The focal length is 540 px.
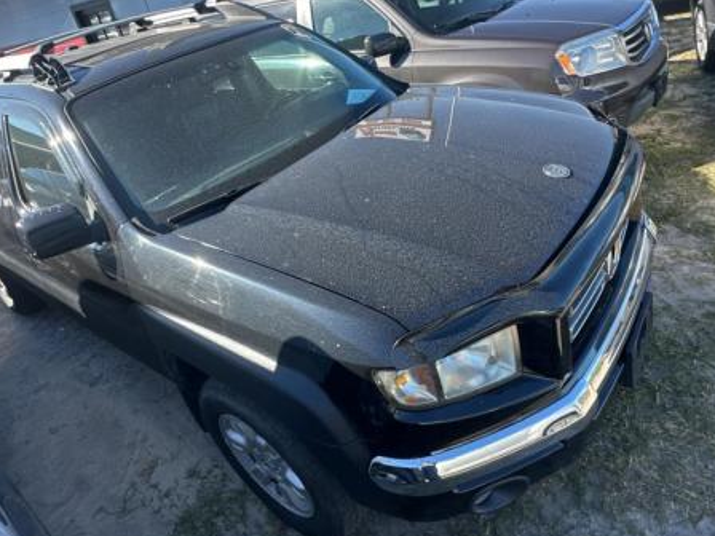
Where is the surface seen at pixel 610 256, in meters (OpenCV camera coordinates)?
(0.87, -0.05, 1.94)

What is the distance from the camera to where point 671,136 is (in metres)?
4.67

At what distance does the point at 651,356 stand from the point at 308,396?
1.85 metres

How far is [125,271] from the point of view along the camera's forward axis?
6.93 feet

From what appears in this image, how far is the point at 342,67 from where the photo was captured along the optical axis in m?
2.95

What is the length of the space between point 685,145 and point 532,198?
3.42 metres

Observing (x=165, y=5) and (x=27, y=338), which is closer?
(x=27, y=338)

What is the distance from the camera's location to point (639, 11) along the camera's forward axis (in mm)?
4069

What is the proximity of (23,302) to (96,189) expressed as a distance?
2.64 m

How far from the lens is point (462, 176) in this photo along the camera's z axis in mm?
1961

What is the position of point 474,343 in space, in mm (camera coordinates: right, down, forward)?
(318, 204, 1534)

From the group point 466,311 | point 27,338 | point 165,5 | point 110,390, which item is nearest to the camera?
point 466,311

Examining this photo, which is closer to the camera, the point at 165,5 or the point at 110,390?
the point at 110,390

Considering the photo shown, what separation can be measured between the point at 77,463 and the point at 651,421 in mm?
2792

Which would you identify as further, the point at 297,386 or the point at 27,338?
the point at 27,338

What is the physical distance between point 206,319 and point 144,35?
2134mm

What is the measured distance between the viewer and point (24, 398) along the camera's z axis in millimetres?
3437

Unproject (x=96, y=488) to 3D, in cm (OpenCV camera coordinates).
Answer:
(-131, 110, 271)

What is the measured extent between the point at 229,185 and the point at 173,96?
0.62 meters

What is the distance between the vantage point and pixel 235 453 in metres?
2.28

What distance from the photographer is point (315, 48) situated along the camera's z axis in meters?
3.02

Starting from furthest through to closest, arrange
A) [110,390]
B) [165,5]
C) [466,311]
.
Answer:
[165,5]
[110,390]
[466,311]

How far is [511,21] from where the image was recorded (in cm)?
413
